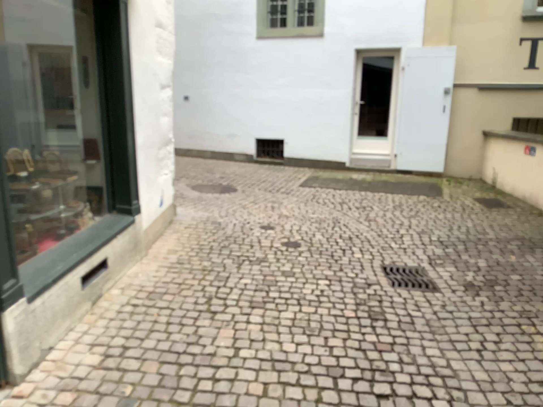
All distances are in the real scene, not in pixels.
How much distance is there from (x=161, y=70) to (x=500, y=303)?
375 cm

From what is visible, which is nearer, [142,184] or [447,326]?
[447,326]

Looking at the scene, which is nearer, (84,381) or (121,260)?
(84,381)

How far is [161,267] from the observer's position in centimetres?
375

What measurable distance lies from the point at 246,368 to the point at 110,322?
97 cm

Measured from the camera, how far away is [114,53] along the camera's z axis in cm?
345

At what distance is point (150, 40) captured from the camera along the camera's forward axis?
4.17 metres

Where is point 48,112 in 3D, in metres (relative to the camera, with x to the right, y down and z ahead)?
(-1.70, -0.71, 3.49)

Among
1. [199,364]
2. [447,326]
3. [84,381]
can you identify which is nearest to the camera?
[84,381]

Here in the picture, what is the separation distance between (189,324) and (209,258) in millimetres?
1192

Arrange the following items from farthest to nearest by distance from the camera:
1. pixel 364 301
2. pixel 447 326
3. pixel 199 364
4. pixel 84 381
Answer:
pixel 364 301, pixel 447 326, pixel 199 364, pixel 84 381

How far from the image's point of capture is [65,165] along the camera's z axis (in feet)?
11.7

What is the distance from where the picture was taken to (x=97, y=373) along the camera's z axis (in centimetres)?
229

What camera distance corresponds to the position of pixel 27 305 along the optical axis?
2295mm

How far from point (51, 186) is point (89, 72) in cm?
93

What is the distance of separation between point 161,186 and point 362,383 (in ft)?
10.3

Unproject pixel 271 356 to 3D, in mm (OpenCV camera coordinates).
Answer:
(26, 869, 2557)

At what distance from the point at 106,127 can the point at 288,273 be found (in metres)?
1.89

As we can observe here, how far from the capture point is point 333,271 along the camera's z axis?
3.88 meters

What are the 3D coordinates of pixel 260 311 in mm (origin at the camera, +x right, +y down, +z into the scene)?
(-42, 742, 3086)

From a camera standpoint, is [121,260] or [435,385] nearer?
[435,385]

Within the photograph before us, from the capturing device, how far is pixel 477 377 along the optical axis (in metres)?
2.44

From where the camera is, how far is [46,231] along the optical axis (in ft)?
10.2
